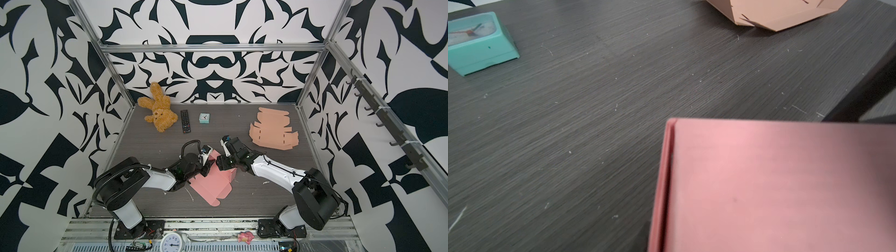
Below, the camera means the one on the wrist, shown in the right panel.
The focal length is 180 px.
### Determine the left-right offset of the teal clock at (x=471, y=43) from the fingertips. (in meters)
left by 0.223 meters

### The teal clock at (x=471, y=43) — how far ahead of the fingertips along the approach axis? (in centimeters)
about 15.2 centimeters

